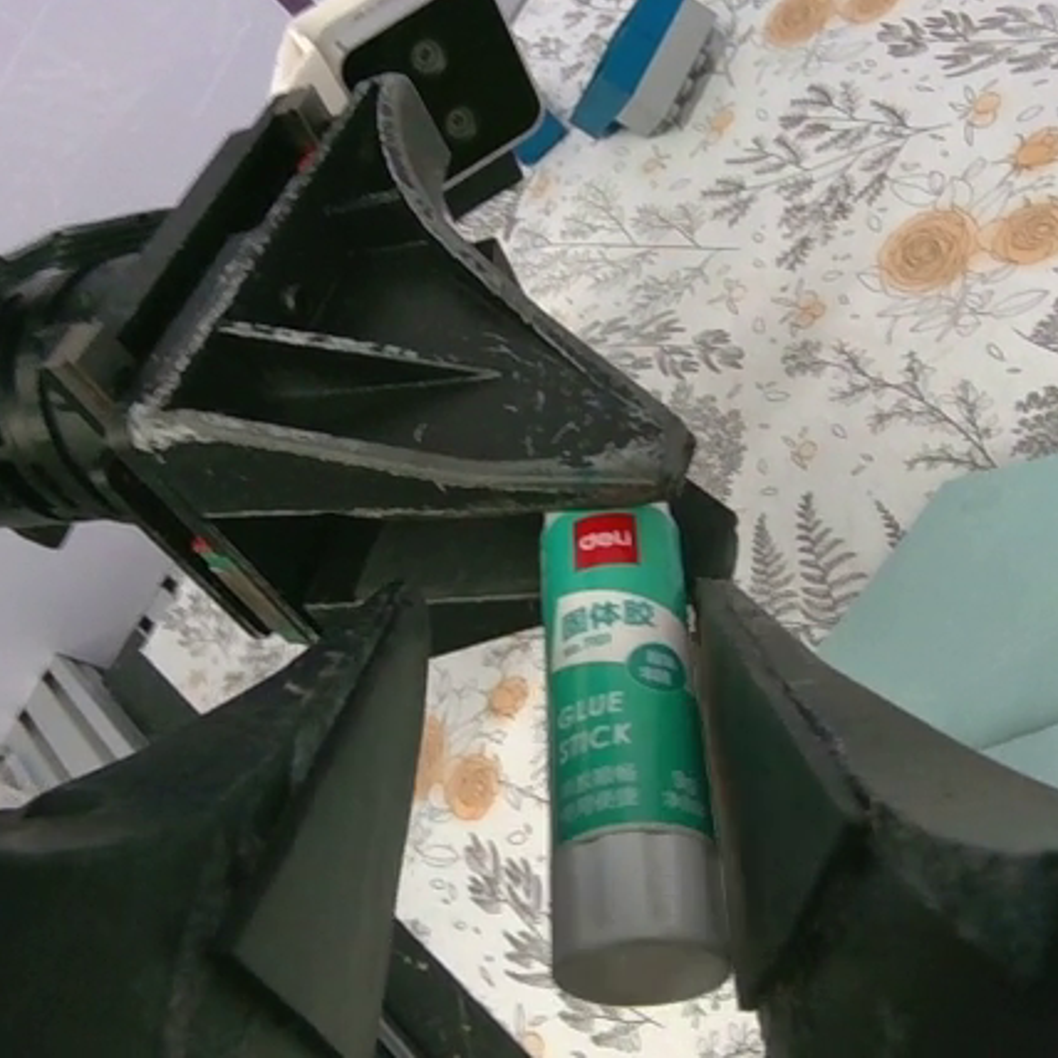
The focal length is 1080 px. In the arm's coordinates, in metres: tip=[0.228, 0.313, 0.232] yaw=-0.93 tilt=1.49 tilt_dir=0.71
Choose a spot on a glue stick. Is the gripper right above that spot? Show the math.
Glue stick: pixel (635, 861)
Going straight down, the gripper lands at: (556, 607)
Offset right in the image ≈ 0.020 m
Offset up in the image ≈ -0.040 m
Image right, in the arm's axes = (cos(yaw), sin(yaw)) = (cos(-0.93), sin(-0.93)) = (0.598, -0.802)
Image up, in the arm's axes = (-sin(yaw), cos(yaw)) = (0.802, 0.598)
Move = offset right × image right + offset up × image up = 0.020 × (0.598, -0.802) + (-0.040) × (0.802, 0.598) = (-0.020, -0.040) m
Target = tip + move = (0.228, 0.313) + (-0.020, -0.040) = (0.208, 0.273) m
Distance to move = √((-0.020)² + (-0.040)²) = 0.045 m
Lined up (within 0.02 m)? 0.045 ≥ 0.02, so no
